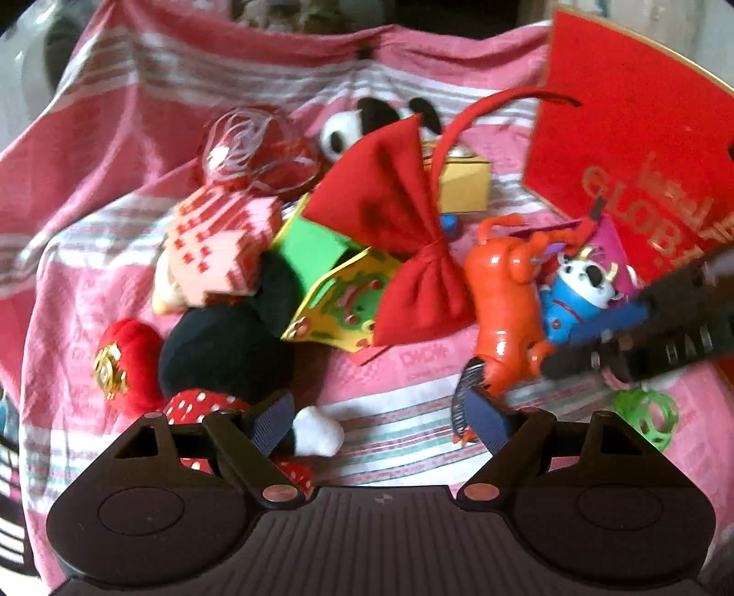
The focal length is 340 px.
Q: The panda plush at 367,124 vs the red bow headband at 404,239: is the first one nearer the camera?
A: No
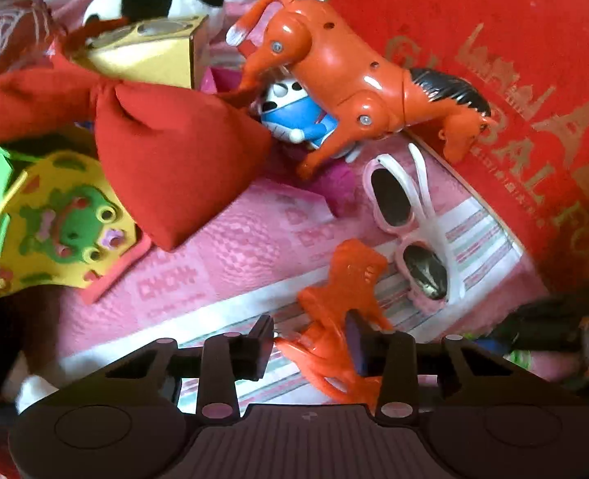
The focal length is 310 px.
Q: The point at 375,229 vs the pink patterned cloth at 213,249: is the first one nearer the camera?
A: No
